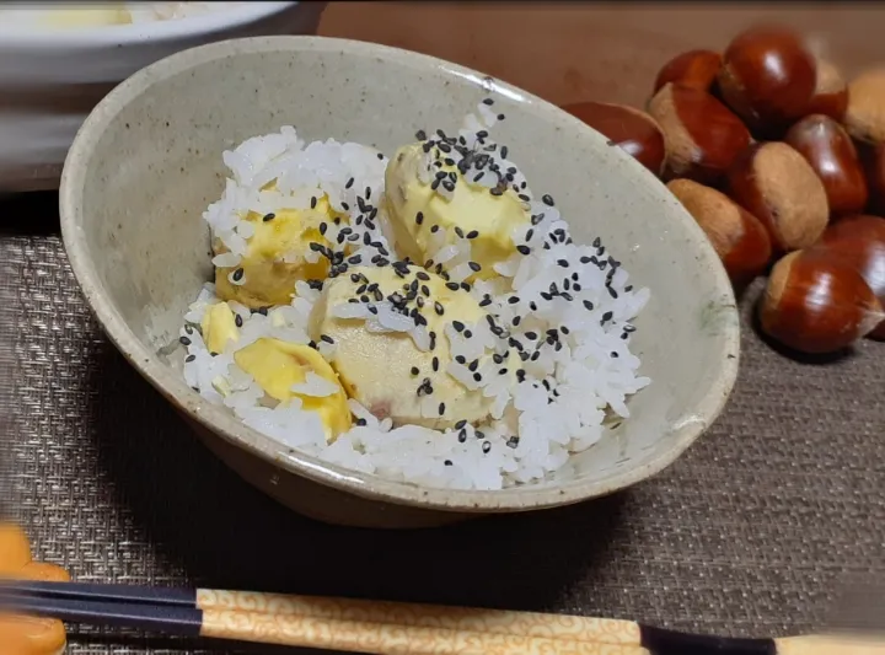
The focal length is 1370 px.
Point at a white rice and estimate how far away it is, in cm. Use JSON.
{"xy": [520, 291], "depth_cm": 26.8}
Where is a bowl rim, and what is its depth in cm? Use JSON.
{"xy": [315, 463], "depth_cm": 21.9}
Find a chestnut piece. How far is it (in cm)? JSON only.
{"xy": [818, 304], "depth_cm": 31.5}
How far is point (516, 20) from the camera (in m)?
0.404
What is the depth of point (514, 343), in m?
0.265
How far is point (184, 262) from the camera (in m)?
0.276
